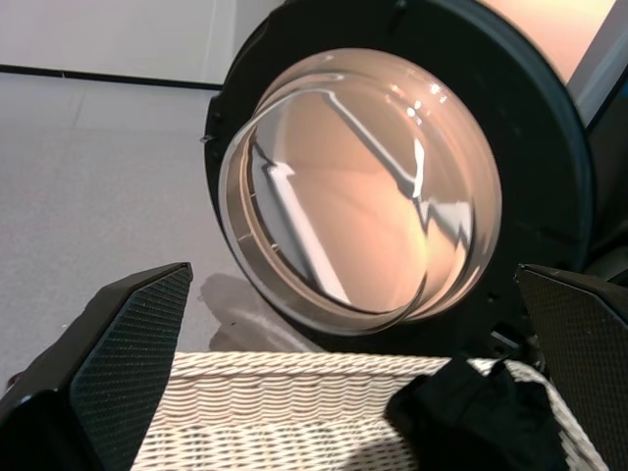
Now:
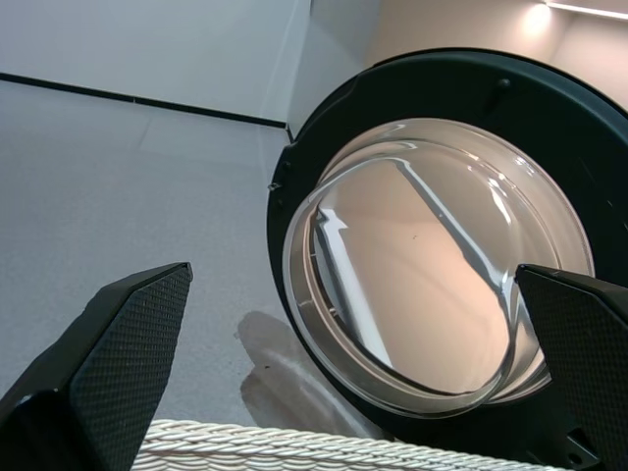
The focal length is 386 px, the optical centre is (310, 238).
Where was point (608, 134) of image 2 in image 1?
[500, 45]
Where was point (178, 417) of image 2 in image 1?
hidden
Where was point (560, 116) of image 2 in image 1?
[458, 31]
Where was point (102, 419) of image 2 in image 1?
on the gripper
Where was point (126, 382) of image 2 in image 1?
on the gripper
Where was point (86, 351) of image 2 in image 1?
on the gripper
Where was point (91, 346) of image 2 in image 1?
on the gripper
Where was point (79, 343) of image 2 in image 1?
on the gripper
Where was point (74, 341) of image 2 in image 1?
on the gripper
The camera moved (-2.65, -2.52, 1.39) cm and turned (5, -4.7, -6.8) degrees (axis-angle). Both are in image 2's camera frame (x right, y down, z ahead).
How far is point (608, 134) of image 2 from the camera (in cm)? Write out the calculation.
Same point in image 1: (500, 45)
Lens distortion: too large to triangulate
Depth ≈ 23.8 cm
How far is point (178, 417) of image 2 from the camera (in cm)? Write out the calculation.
Same point in image 1: hidden, so can't triangulate
Depth ≈ 55.0 cm
